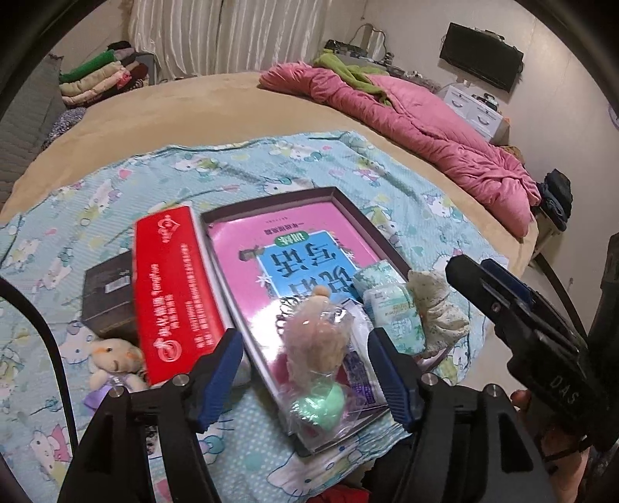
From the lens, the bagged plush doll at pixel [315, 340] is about 0.171 metres away.
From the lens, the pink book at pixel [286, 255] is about 0.309 metres away.
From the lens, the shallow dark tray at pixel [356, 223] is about 0.366 metres away.
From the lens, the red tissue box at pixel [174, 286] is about 0.170 metres away.
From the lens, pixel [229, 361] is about 0.098 metres away.
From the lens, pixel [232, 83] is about 0.943 metres away.
